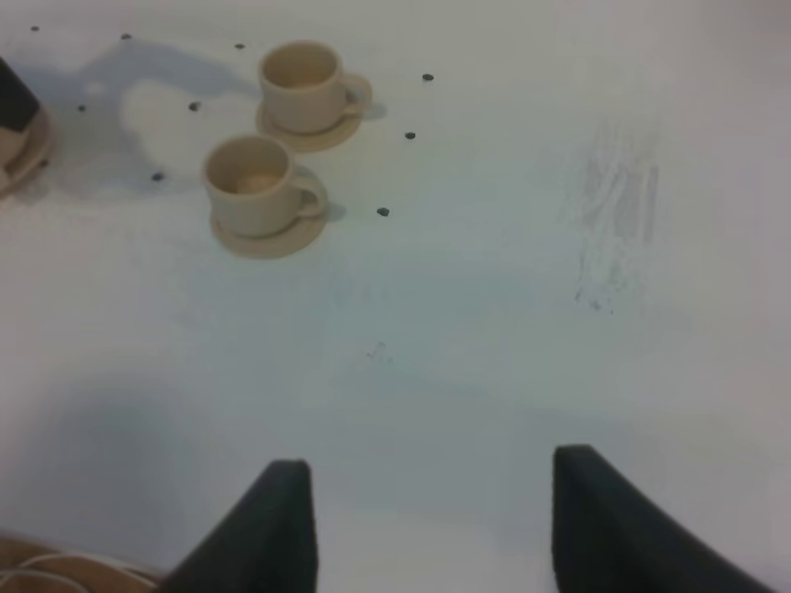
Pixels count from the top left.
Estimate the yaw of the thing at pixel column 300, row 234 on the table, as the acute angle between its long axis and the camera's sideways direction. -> About 4°
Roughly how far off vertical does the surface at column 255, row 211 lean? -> About 0°
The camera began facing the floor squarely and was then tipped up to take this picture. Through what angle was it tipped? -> About 37°
